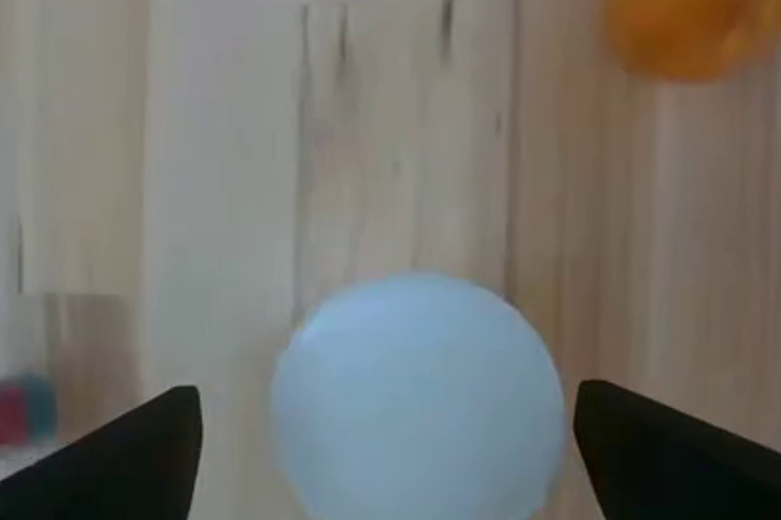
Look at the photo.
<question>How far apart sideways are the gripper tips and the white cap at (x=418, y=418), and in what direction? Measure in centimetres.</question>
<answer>right by 0.3</answer>
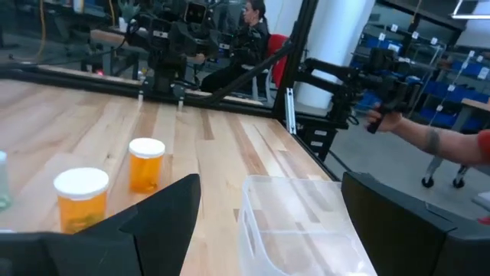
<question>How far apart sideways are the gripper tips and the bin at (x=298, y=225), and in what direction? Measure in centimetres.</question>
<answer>right by 6.2</answer>
